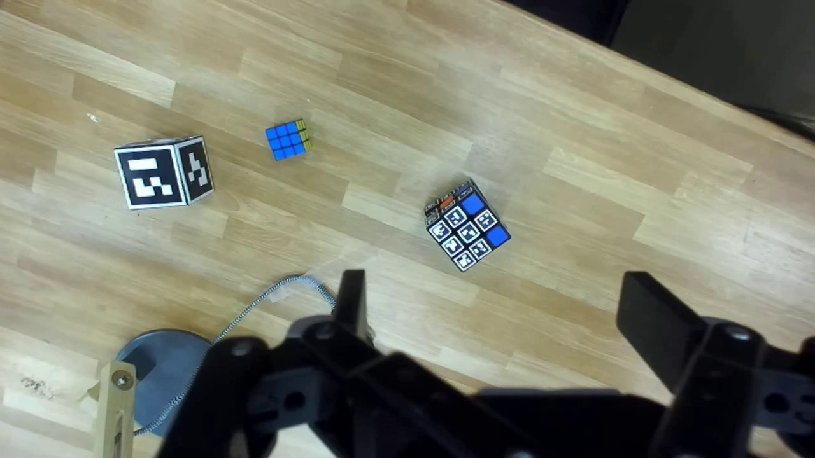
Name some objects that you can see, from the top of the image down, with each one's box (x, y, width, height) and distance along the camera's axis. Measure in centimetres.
blue Rubik's cube: [266, 119, 46, 42]; 41.6 cm
black and white marker cube: [114, 135, 100, 74]; 39.8 cm
blue Rubik's cube: [425, 180, 86, 92]; 40.8 cm
round dark gray base: [116, 329, 95, 108]; 51.1 cm
light wooden stick: [94, 361, 42, 97]; 42.3 cm

